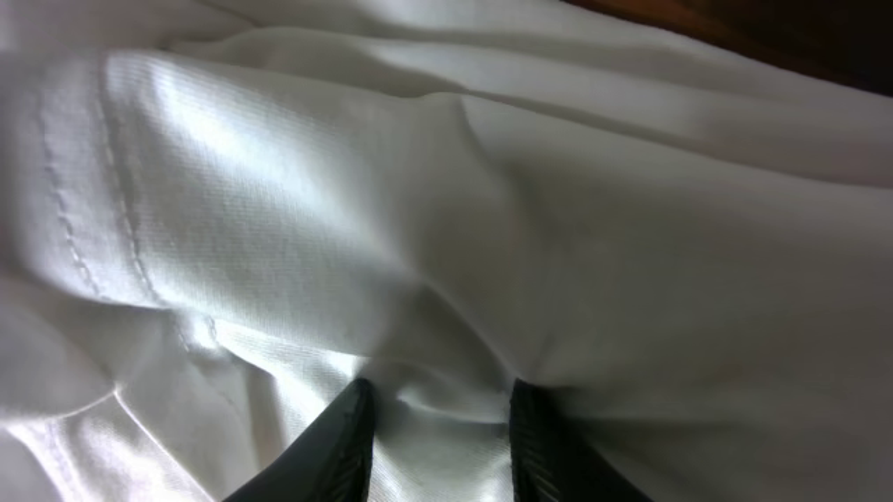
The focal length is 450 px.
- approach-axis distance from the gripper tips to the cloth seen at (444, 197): 1cm
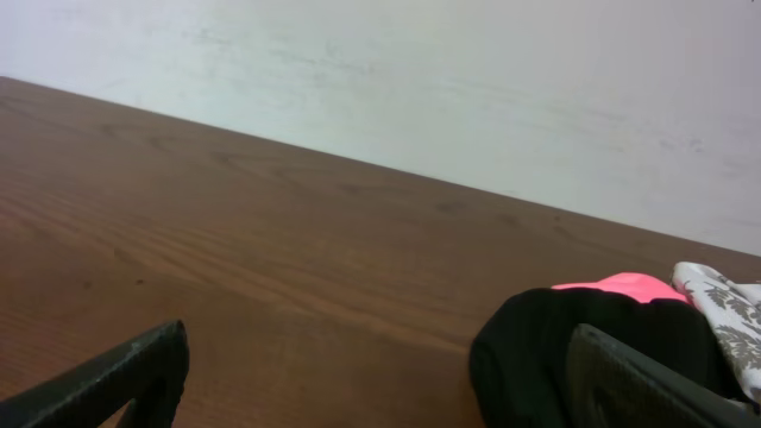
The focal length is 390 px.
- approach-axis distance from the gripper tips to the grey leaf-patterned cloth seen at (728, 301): 18cm
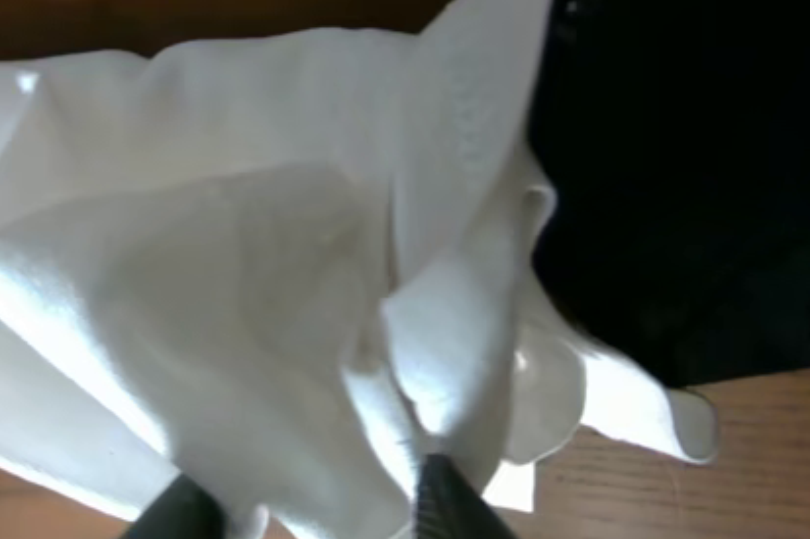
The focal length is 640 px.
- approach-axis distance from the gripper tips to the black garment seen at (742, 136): 4cm
